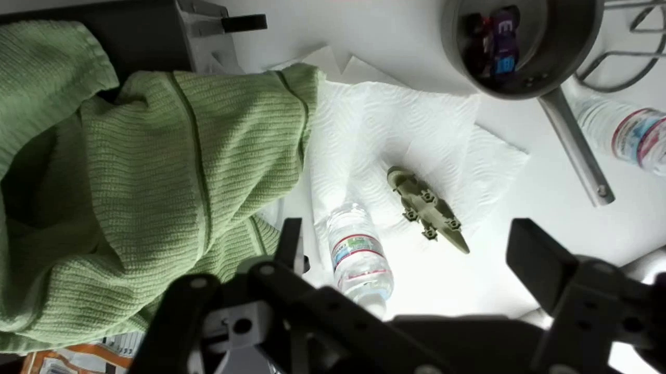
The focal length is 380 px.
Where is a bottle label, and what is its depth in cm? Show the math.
Position in the image: (357, 243)
Edge pixels: (331, 255), (379, 242)
Apparent size = √((379 − 331)² + (255 − 242)²) = 50 px
Actual size ≈ 5.6 cm
Distance from the camera = focal length × actual size / apparent size = 380 × 5.6 / 50 = 42.6 cm
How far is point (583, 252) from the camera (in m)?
0.601
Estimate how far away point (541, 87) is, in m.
0.430
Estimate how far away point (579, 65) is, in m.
0.416
